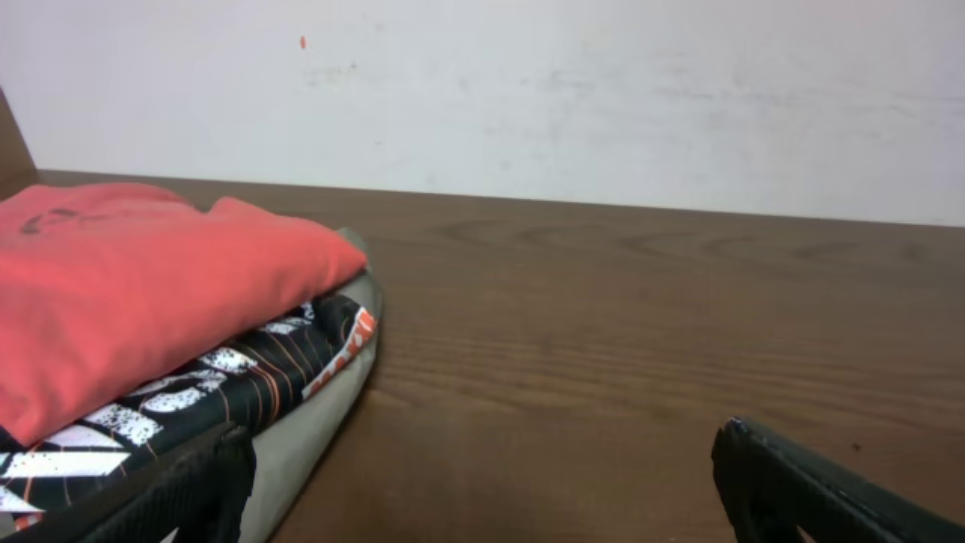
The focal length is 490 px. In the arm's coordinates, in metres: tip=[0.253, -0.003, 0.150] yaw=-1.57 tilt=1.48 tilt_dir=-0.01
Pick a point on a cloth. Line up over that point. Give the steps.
Cloth: at (139, 276)
Going straight down, the gripper lands: below the image
Offset right in the image: about -0.171 m
Offset up in the image: about 0.145 m
Image right, in the arm's axes = (cos(yaw), sin(yaw)) = (cos(-1.57), sin(-1.57)) = (0.001, -1.000)
Image up, in the arm's axes = (-sin(yaw), cos(yaw)) = (1.000, 0.001)
Move = offset right * image right + offset up * image up = -0.171 * (0.001, -1.000) + 0.145 * (1.000, 0.001) = (0.145, 0.171) m
New position = tip + move = (0.253, -0.003) + (0.145, 0.171) = (0.398, 0.168) m
Distance to move = sqrt(0.145^2 + 0.171^2) = 0.224 m
Lined up before moving (within 0.02 m)? 0.224 >= 0.02, so no
